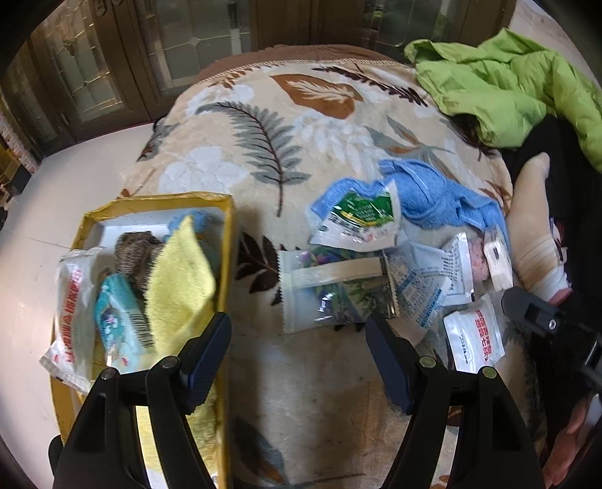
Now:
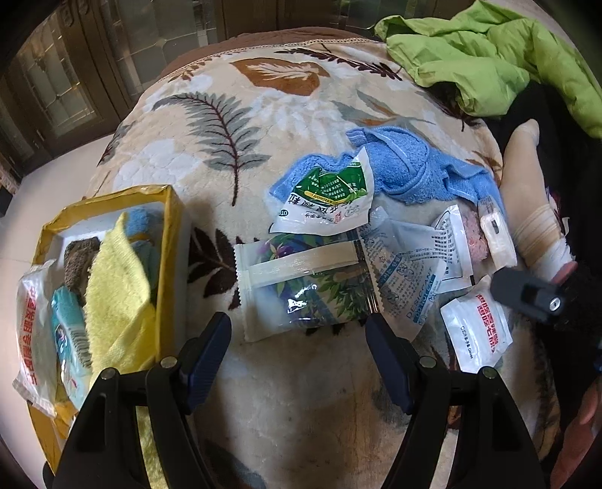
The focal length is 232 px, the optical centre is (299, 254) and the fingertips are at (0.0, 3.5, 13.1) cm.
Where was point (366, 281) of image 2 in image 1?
[387, 290]
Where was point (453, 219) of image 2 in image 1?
[460, 244]
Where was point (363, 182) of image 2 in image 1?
[391, 210]
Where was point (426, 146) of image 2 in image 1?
[444, 180]
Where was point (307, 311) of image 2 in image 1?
[339, 310]
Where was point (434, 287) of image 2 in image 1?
[440, 300]
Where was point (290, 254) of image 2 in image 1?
[328, 263]
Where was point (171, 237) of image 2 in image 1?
[231, 241]
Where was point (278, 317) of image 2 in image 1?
[315, 314]
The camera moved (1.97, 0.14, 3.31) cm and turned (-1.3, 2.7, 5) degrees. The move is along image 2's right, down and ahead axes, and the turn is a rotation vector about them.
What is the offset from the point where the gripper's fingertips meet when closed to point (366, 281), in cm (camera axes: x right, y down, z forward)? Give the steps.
In image 1: (387, 290)
Lens distortion: too large to triangulate
Depth by eye ≈ 13.2 cm
Right of the camera ≈ 4.0 cm
Down from the camera ≈ 1.6 cm
From the fingertips = (right, down, depth) - fingertips = (4.0, 1.6, 13.2) - (0.0, 3.5, 13.1) = (4.0, -1.9, 0.1) cm
Between the fingers? maybe
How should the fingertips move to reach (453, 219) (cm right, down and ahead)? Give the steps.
In image 1: (460, 244)
Lens distortion: too large to triangulate
Depth by eye ≈ 14.9 cm
Right of the camera ≈ 11.9 cm
Down from the camera ≈ -2.7 cm
From the fingertips = (right, down, depth) - fingertips = (11.9, -2.7, 14.9) - (0.0, 3.5, 13.1) = (11.9, -6.2, 1.8) cm
Between the fingers? no
